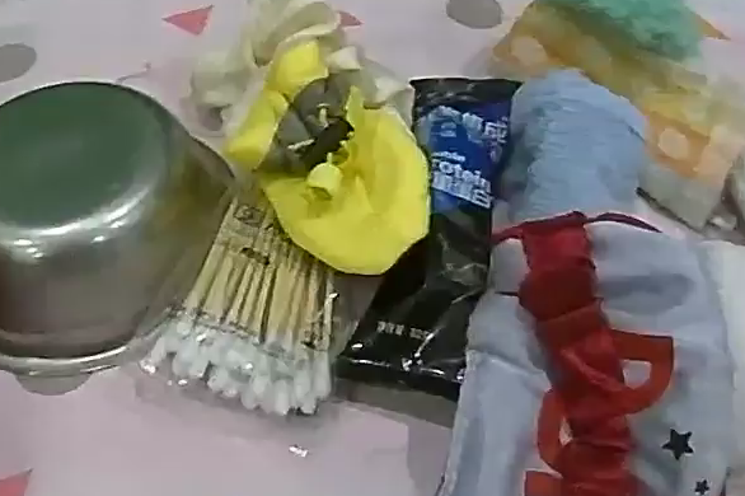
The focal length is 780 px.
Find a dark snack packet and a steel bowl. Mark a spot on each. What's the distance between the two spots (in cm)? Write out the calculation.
Dark snack packet: at (407, 338), depth ≈ 24.7 cm
Steel bowl: at (82, 206), depth ≈ 24.9 cm
Gap in the image plane ≈ 11.4 cm
Depth gap = 24.9 - 24.7 = 0.2 cm
Straight-line distance = √(gap in the image plane² + depth gap²) = √(11.4² + 0.2²) = 11.4 cm
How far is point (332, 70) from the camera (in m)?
0.283
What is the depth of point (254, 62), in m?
0.301
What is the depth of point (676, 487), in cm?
19.6
